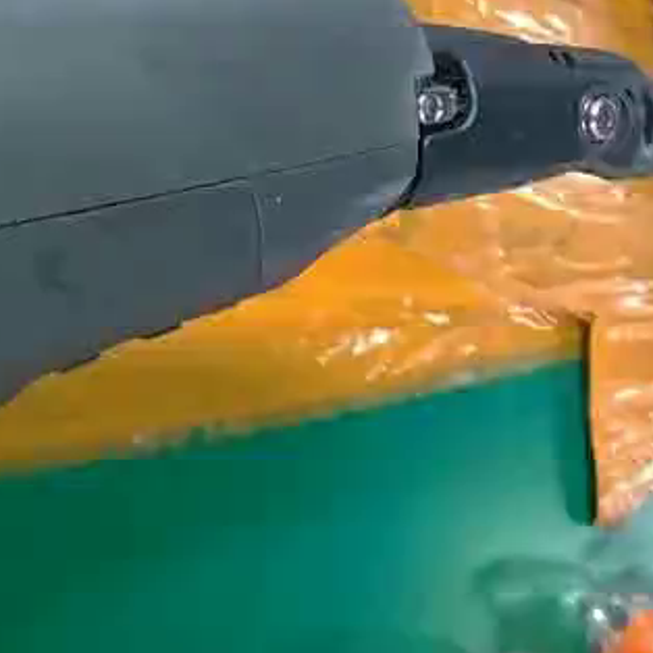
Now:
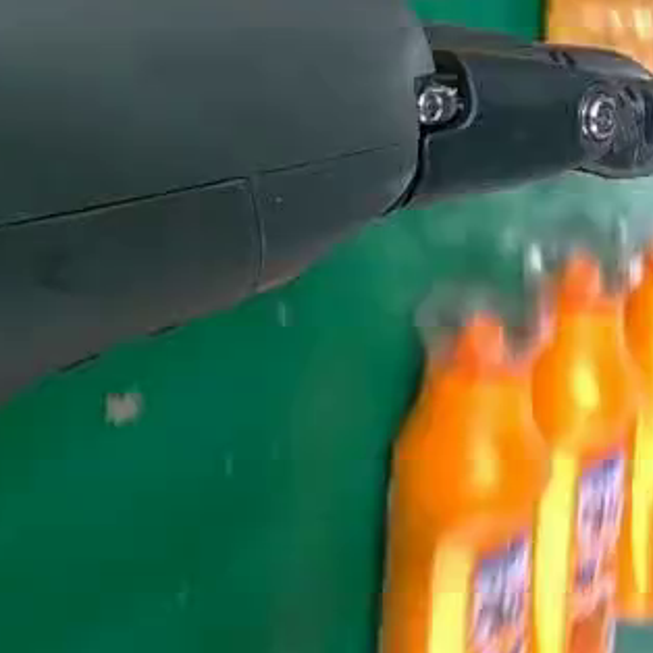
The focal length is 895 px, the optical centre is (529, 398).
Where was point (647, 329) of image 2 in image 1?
out of view
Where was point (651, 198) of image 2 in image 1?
out of view
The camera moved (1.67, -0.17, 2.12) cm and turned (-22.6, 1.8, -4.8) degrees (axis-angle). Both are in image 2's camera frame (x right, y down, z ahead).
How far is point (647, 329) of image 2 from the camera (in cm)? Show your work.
Same point in image 1: out of view, so can't triangulate
Depth ~ 54.0 cm
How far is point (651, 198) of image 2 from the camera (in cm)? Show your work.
Same point in image 1: out of view, so can't triangulate
Depth ~ 59.8 cm
